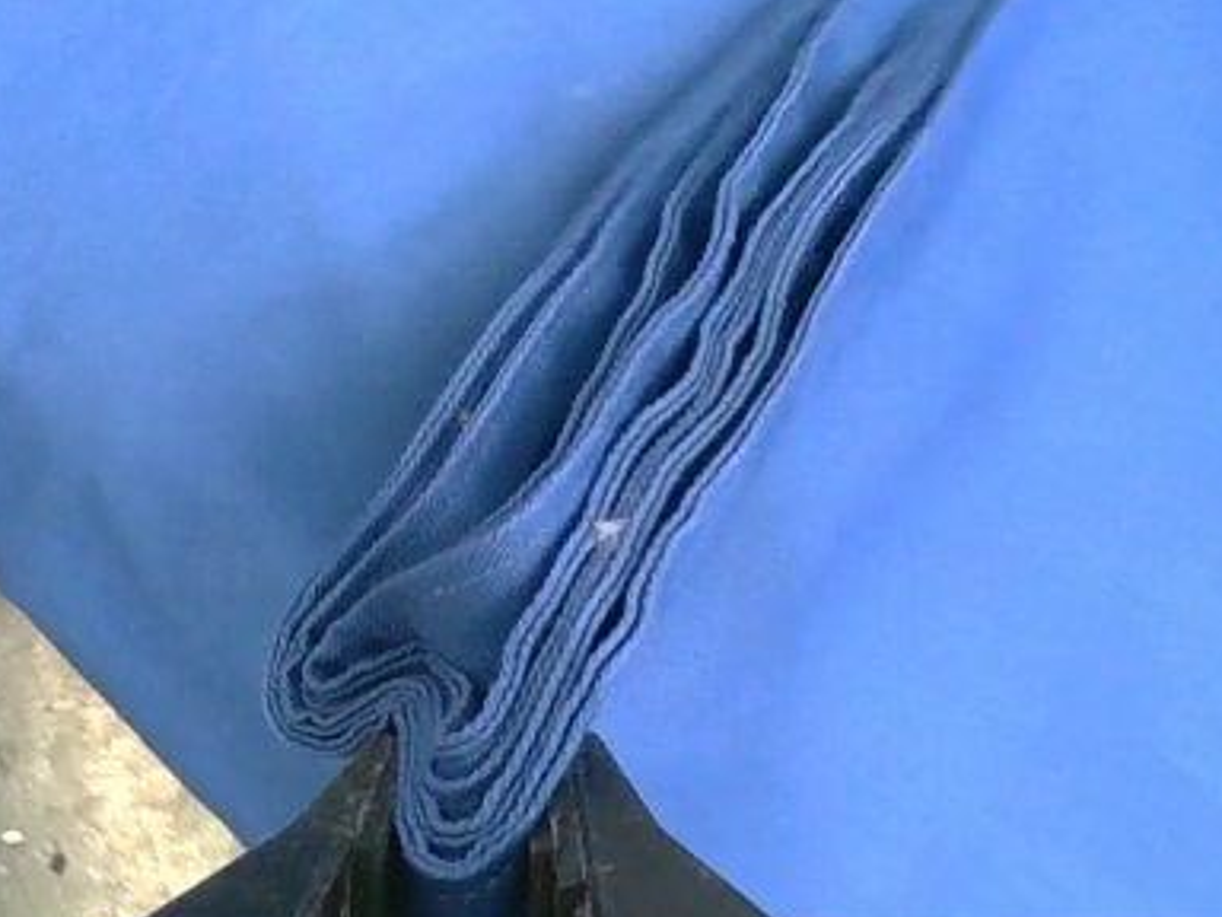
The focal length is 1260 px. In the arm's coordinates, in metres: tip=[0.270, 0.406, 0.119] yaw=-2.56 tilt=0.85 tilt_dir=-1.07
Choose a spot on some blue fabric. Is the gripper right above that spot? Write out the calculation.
Blue fabric: pixel (934, 304)
Going straight down, the gripper lands at: (475, 751)
Offset right in the picture ≈ 0.070 m
Offset up in the picture ≈ 0.061 m
Picture right, in the arm's axes = (cos(yaw), sin(yaw)) = (cos(-2.56), sin(-2.56)) = (-0.836, -0.549)
Picture up, in the arm's axes = (-sin(yaw), cos(yaw)) = (0.549, -0.836)
Move = offset right × picture right + offset up × picture up = 0.070 × (-0.836, -0.549) + 0.061 × (0.549, -0.836) = (-0.025, -0.089) m
Goal = tip + move = (0.270, 0.406) + (-0.025, -0.089) = (0.245, 0.317) m
Length of the move = √((-0.025)² + (-0.089)²) = 0.092 m
Lined up (within 0.02 m)? 0.092 ≥ 0.02, so no
